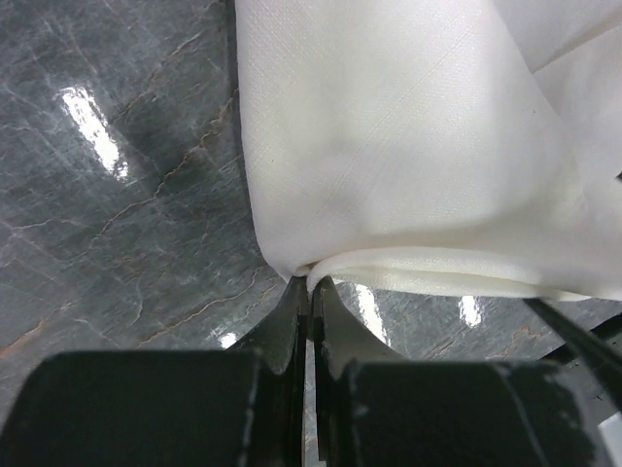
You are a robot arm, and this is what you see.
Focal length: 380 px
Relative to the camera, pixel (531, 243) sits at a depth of 193 millimetres.
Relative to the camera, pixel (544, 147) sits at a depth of 176 millimetres.
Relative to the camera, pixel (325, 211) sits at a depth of 150 millimetres.
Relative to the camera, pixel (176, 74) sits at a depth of 118 millimetres.
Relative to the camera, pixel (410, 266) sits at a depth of 155 millimetres.
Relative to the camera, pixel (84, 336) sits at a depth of 145 millimetres.
